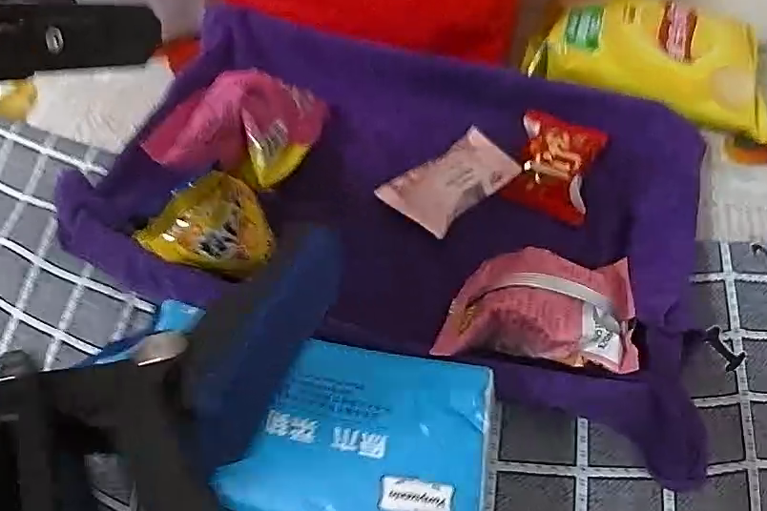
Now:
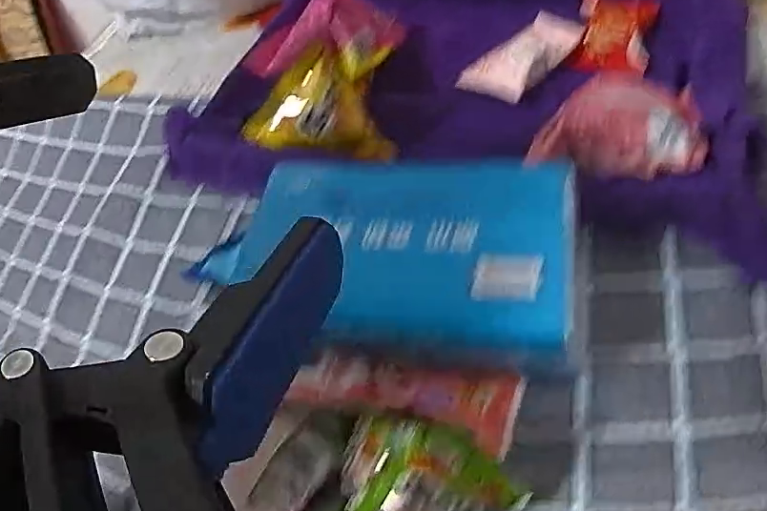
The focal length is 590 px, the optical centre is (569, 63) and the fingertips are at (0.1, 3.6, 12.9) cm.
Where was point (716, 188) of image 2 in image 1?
[643, 388]
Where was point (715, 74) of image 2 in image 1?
[660, 245]
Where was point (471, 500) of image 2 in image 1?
out of view
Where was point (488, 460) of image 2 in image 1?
out of view
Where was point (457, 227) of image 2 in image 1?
[365, 435]
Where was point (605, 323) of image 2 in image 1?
[509, 507]
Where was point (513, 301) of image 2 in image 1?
out of view
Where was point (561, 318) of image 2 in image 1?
out of view
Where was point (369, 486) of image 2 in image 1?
out of view
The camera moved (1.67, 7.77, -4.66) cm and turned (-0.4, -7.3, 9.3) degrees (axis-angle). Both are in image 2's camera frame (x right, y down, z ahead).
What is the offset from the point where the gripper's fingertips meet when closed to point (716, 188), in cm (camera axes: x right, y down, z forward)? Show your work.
In image 1: (643, 388)
Lens distortion: too large to triangulate
Depth by eye ≈ 27.2 cm
Right of the camera ≈ 7.1 cm
Down from the camera ≈ 6.0 cm
From the fingertips = (right, down, depth) - fingertips = (7.1, 6.0, 27.2) - (0.1, 3.6, 12.9) = (7.0, 2.4, 14.3) cm
Would the fingertips close on that exact spot? no
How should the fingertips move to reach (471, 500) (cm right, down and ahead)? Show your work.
In image 1: out of view, so can't triangulate
Depth by eye ≈ 17.4 cm
Right of the camera ≈ -3.7 cm
Down from the camera ≈ 16.4 cm
From the fingertips = (right, down, depth) - fingertips = (-3.7, 16.4, 17.4) - (0.1, 3.6, 12.9) = (-3.8, 12.8, 4.5) cm
Would the fingertips close on that exact spot? no
